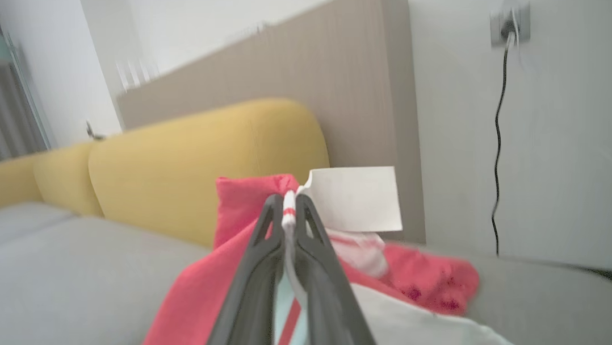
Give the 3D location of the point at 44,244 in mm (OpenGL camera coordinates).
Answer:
(-891, -244, -854)

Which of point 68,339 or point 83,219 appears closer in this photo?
point 68,339

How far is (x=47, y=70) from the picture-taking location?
6.368 ft

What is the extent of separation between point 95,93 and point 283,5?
1306mm

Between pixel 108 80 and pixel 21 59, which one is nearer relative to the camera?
pixel 108 80

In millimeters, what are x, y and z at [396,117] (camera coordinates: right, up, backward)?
(236, 144, -749)

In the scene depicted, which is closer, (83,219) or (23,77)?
(83,219)

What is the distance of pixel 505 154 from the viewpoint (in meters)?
0.843

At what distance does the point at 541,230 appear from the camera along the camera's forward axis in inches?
33.22

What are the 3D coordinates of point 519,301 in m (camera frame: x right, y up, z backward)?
(0.263, -0.159, -0.344)

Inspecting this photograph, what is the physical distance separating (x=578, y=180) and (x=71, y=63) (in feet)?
8.274

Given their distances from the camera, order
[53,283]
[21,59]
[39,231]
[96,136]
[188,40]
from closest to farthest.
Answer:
[53,283] → [39,231] → [188,40] → [96,136] → [21,59]

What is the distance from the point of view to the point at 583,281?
0.363 metres

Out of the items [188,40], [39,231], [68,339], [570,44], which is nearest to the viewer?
[68,339]

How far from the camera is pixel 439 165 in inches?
37.33

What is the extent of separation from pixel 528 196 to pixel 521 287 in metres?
0.605

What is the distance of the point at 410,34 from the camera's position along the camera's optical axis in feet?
2.848

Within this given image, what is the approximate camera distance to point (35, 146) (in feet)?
8.318

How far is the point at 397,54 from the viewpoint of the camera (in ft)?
2.512

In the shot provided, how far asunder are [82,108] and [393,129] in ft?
6.789

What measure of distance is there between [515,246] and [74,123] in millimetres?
2699

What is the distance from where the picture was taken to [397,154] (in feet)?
2.484

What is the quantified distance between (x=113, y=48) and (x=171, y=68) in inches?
13.67
